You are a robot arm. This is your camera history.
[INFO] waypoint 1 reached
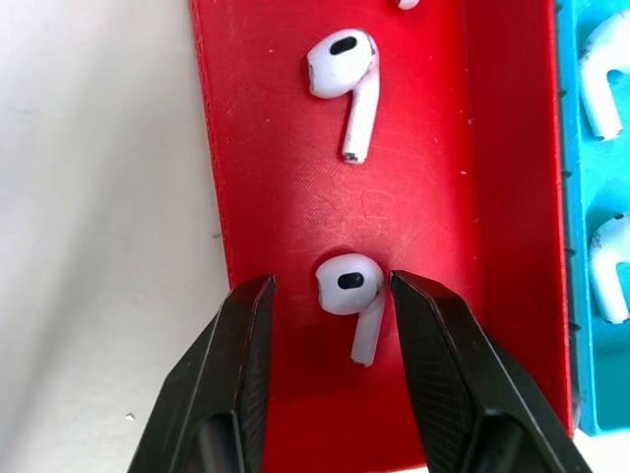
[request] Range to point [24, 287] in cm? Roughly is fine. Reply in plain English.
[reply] About 11 centimeters.
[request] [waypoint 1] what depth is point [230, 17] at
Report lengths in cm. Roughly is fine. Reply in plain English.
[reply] It's 11 centimeters away.
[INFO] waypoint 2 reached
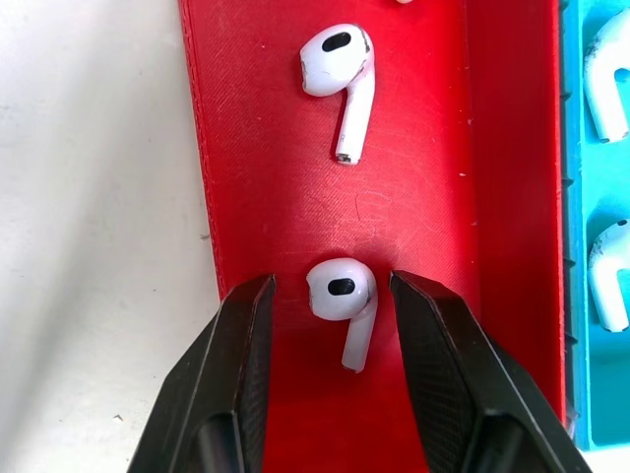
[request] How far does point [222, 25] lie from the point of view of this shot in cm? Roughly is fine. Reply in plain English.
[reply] Roughly 10 centimeters.
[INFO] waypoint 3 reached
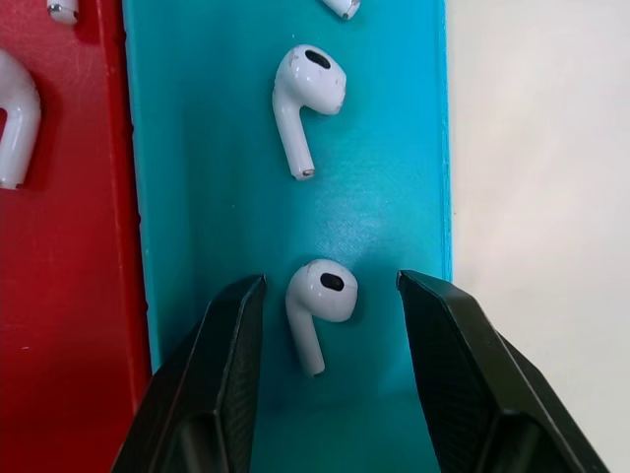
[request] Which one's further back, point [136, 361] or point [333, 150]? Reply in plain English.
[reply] The more distant is point [333, 150].
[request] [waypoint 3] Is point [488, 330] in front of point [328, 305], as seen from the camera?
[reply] yes
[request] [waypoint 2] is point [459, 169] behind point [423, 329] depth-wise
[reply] yes
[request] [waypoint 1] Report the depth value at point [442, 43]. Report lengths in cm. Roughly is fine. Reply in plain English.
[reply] Approximately 11 centimeters.
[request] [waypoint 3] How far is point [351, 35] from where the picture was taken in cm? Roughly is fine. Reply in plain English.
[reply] It's 11 centimeters away.
